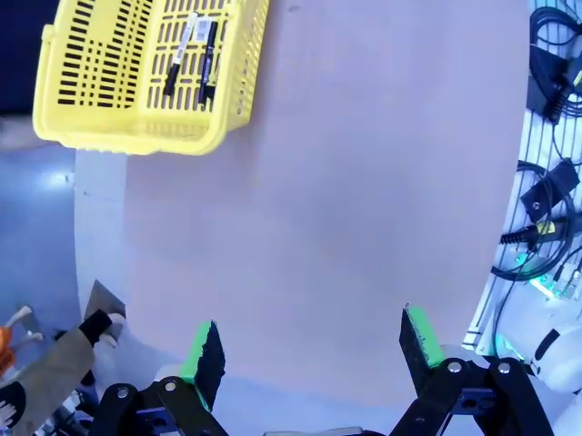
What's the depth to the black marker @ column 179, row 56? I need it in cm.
Approximately 42.5 centimeters
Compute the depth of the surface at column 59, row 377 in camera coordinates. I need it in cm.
Approximately 116.8 centimeters
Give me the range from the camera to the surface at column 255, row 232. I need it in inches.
Approximately 19.1 inches
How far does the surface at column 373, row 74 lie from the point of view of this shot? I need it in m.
Approximately 0.405 meters
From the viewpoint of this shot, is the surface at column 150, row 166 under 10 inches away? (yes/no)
No
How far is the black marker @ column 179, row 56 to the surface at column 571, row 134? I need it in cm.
Approximately 75.6 centimeters
